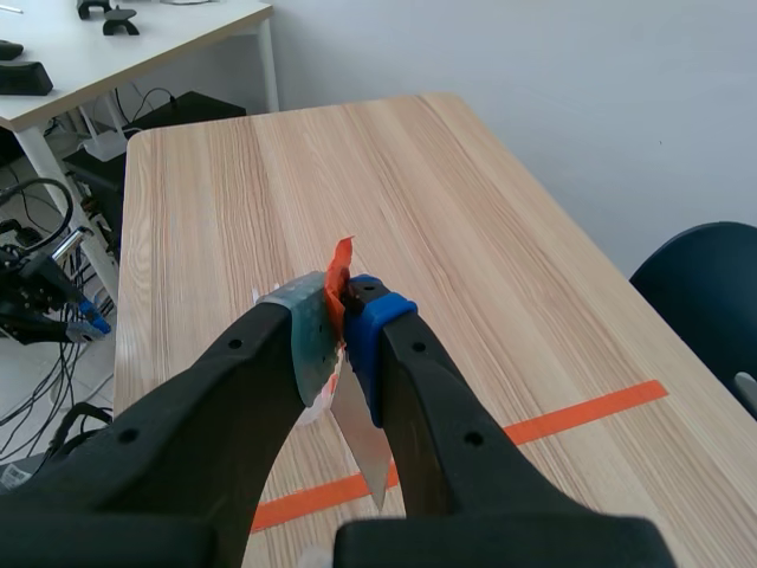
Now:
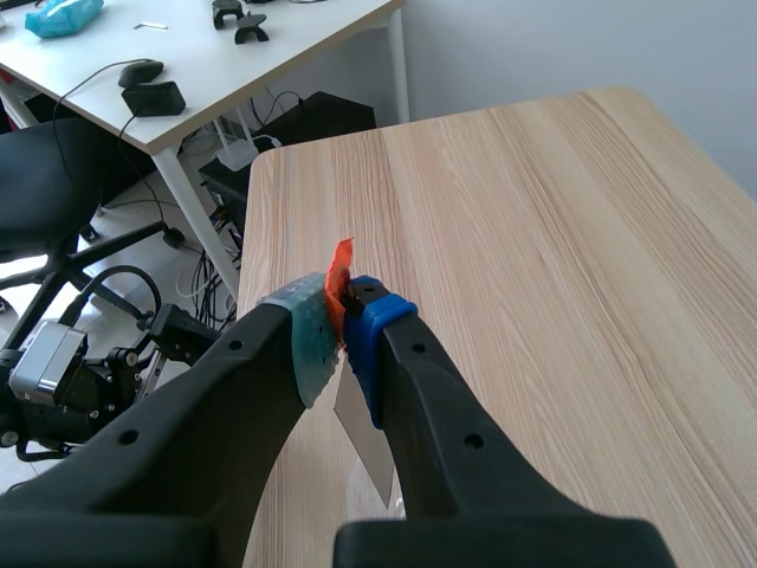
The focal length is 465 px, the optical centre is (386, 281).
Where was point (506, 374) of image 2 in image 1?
hidden
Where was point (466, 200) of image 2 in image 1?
[324, 173]
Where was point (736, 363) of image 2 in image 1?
[511, 277]
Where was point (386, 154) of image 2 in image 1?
[256, 137]
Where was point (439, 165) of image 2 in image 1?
[302, 146]
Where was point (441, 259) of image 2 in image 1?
[303, 217]
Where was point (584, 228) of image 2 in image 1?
[415, 193]
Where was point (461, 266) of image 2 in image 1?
[319, 221]
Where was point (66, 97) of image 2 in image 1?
out of view
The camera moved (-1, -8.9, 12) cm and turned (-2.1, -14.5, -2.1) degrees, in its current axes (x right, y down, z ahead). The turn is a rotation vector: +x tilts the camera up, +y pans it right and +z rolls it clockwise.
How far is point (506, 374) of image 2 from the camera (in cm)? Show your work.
In image 1: hidden, so can't triangulate
Depth by eye: about 42.5 cm
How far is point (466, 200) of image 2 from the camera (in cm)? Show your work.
In image 1: (324, 173)
Lens distortion: small
Without the rotation = (324, 173) rotated by (2.1, 14.5, 2.1) degrees = (447, 155)
Shift in y = 155 - 200 = -45 px
Pixels from centre = 155 - 281 = -126 px
Depth = (focal length * move down - pixels from centre * move ahead) / shift = (465 * (-8.9) - (-126) * 12) / (-45) = (-4138.5 - (-1512)) / (-45) = -2626.5 / (-45) = 58.4 cm
